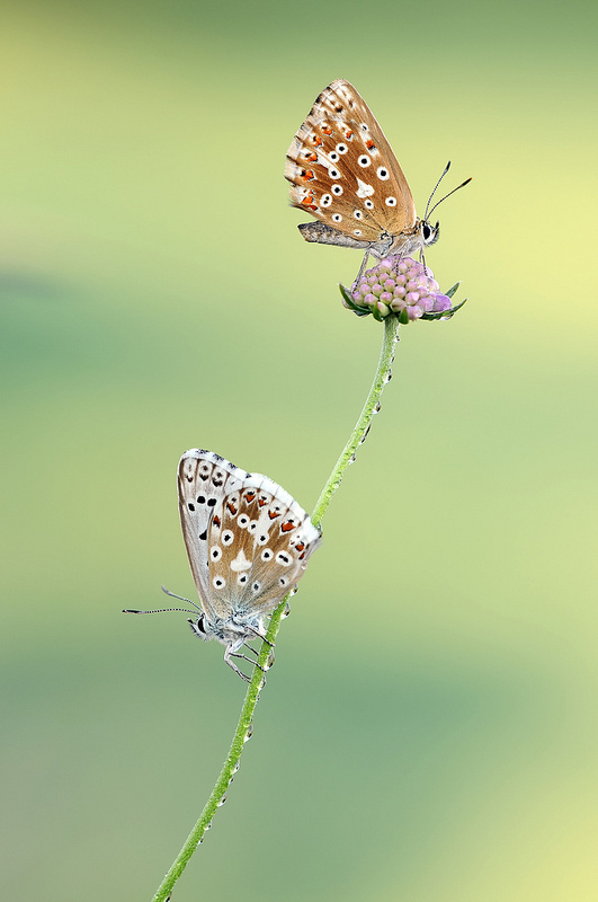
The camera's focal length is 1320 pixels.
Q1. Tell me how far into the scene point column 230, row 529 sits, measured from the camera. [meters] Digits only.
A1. 0.117

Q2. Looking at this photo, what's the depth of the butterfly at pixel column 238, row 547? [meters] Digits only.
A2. 0.117

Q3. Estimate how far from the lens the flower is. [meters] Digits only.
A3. 0.119

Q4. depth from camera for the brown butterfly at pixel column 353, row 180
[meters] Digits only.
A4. 0.130

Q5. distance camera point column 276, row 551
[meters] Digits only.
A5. 0.115

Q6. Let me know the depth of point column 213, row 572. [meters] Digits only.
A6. 0.119

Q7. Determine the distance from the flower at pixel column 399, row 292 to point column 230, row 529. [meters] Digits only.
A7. 0.026

